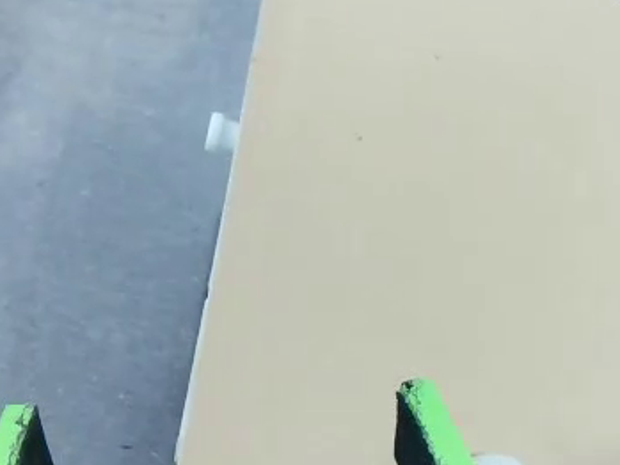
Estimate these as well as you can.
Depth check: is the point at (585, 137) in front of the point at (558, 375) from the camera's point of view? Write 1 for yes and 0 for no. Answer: 0
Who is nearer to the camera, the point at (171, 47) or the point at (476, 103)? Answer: The point at (476, 103).
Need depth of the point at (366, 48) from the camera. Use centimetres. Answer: 43.6 cm.
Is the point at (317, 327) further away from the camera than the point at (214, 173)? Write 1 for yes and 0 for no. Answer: 0
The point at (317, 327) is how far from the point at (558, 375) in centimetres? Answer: 17.2 cm.
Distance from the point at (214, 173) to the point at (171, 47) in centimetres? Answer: 32.7 cm.
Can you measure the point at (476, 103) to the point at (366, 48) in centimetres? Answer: 8.8 cm.
